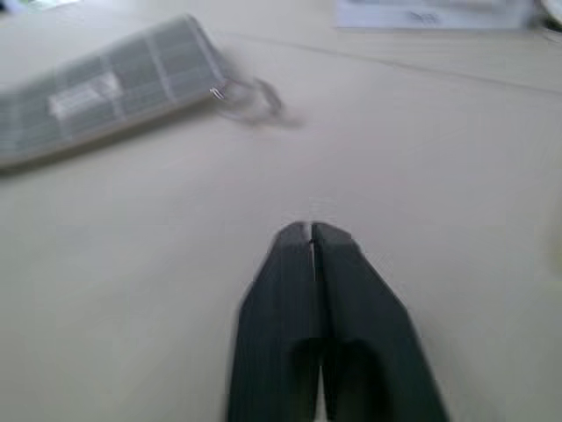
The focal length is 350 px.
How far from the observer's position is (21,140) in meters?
0.257

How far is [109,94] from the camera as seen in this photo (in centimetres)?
27.0

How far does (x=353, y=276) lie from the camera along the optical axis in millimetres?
69

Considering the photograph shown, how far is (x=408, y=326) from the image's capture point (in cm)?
6.2

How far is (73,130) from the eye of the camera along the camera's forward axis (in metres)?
0.252

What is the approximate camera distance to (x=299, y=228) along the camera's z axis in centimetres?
8.7

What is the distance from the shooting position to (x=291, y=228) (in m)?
0.087

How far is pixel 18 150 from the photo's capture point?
25.0 cm

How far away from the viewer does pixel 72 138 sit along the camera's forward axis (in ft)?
0.813
